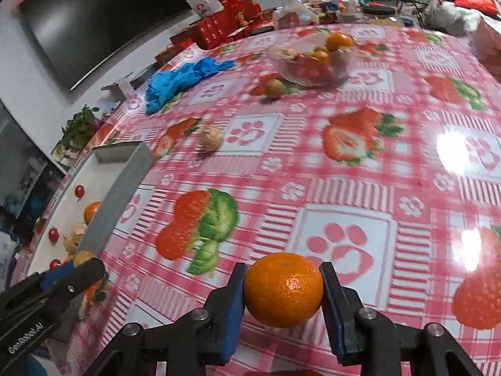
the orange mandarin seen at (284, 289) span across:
4 centimeters
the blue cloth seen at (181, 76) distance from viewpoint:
39 centimeters
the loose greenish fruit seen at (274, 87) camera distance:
27 centimeters
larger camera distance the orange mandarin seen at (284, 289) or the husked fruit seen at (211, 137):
The husked fruit
